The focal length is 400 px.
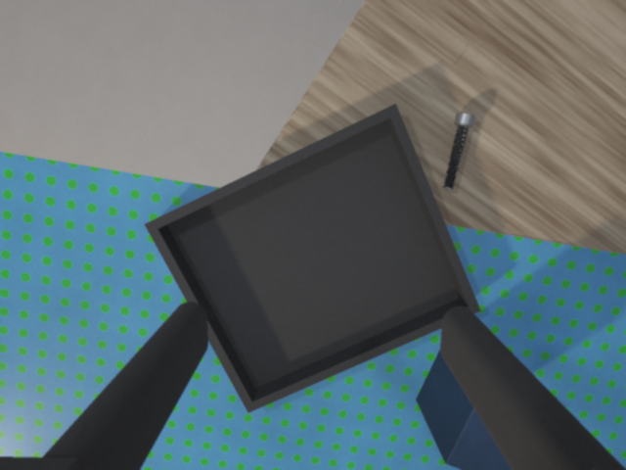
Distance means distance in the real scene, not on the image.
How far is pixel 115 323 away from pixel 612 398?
0.368 meters

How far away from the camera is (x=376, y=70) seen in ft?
0.829

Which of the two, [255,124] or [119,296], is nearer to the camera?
[119,296]

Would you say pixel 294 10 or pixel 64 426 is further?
pixel 294 10

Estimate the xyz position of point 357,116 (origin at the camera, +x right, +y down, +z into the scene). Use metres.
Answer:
(0.029, -0.077, 0.257)

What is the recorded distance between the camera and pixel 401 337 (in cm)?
26.3

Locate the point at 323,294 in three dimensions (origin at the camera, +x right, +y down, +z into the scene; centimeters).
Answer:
(0.7, 4.1, 27.4)

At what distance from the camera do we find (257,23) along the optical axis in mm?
839

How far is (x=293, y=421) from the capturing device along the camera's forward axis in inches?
11.60

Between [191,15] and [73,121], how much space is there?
34.6 centimetres

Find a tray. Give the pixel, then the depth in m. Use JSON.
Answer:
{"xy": [317, 259], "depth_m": 0.270}

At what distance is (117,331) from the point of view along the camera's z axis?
0.280 meters

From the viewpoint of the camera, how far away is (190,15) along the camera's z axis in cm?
83.4

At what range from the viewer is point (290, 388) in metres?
0.268

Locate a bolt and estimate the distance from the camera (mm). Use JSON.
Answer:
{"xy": [458, 146], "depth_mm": 253}

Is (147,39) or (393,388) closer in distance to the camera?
(393,388)

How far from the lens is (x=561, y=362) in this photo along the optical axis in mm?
289

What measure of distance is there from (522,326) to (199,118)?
2.560 feet

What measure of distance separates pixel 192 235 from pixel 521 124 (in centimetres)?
23.0
